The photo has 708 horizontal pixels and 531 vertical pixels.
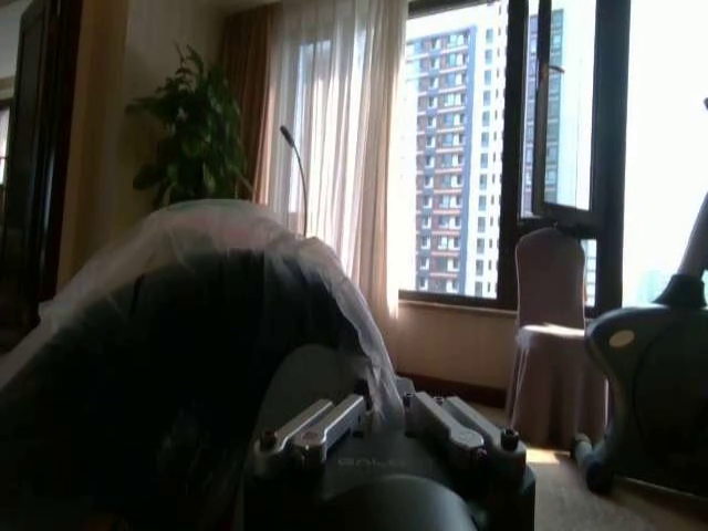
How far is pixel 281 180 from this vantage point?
3.027m

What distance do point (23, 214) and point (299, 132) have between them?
197.5cm

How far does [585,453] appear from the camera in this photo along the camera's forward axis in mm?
1439

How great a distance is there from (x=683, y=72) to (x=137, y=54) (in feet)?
11.564

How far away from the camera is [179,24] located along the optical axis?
2.777 meters

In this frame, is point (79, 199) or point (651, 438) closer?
point (651, 438)

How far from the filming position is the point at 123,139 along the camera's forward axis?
7.938ft

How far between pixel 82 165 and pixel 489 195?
9.362ft

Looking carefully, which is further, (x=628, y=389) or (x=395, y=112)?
(x=395, y=112)

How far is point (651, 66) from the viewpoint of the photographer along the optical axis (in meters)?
2.250

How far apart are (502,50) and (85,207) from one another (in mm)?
3046

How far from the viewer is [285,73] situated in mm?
3066

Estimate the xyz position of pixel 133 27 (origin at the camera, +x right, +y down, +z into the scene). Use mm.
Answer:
(-1533, -1262, 2444)

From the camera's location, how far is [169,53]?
2703mm

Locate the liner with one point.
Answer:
(210, 237)

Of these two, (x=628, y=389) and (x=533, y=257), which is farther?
(x=533, y=257)

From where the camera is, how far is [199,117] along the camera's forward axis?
7.699 feet

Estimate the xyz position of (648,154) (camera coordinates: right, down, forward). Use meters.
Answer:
(1.808, -0.552, 2.215)
